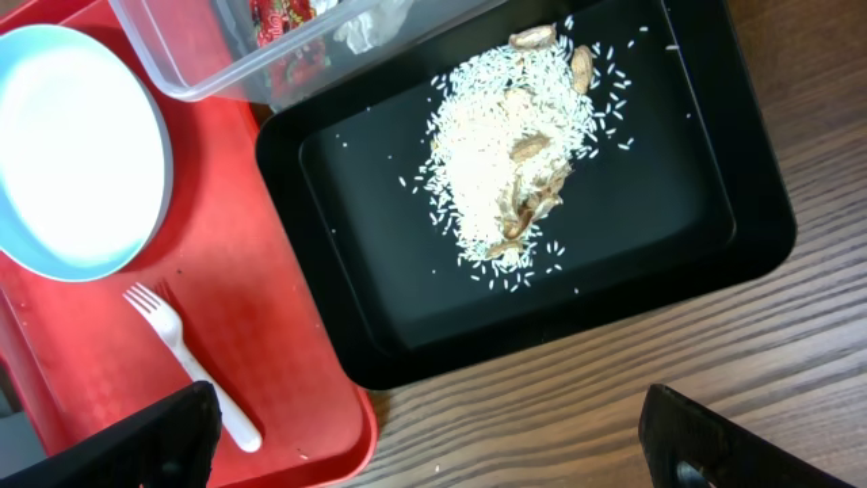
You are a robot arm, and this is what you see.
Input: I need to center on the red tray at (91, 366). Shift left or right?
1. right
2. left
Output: 2.
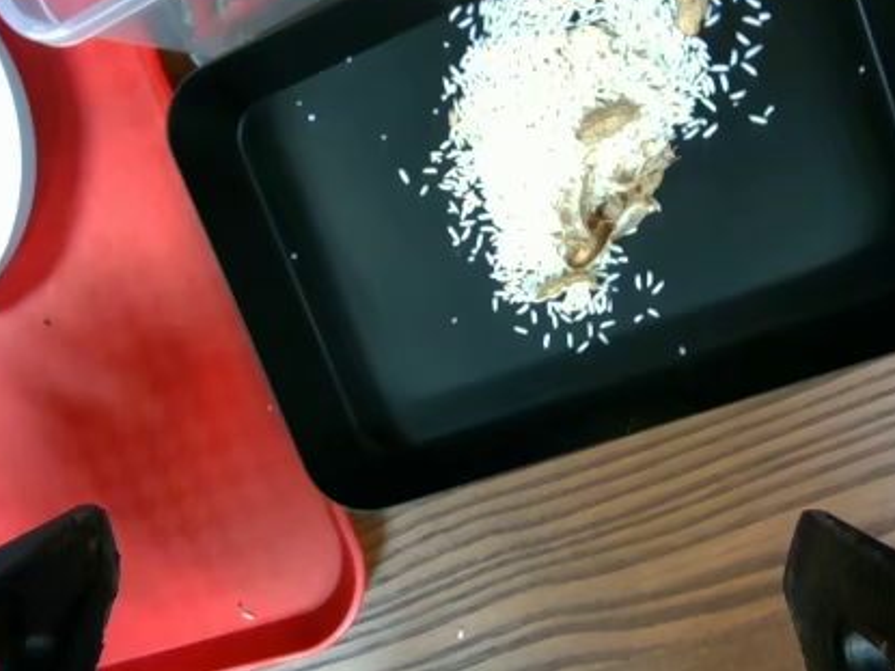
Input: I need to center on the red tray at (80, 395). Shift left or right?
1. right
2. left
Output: 2.
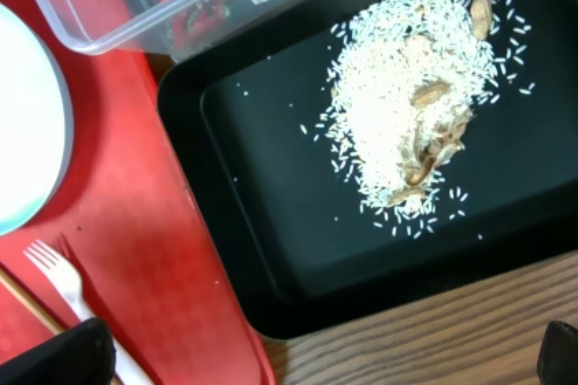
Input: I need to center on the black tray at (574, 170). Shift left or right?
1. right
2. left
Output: 1.
